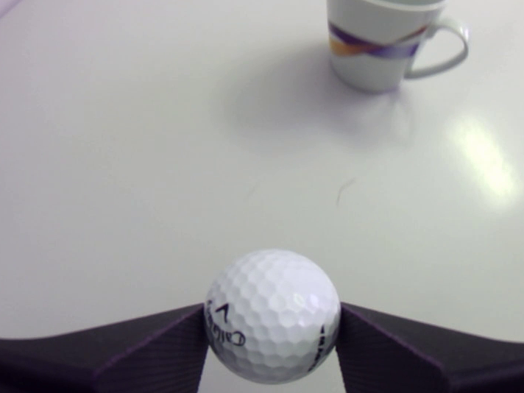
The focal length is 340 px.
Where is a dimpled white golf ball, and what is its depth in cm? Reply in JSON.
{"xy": [273, 316], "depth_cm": 10.7}
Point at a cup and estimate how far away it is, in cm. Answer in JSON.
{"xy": [386, 33], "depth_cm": 16.4}
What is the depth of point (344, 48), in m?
0.20
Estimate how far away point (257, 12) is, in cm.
27.0
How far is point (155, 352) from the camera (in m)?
0.08
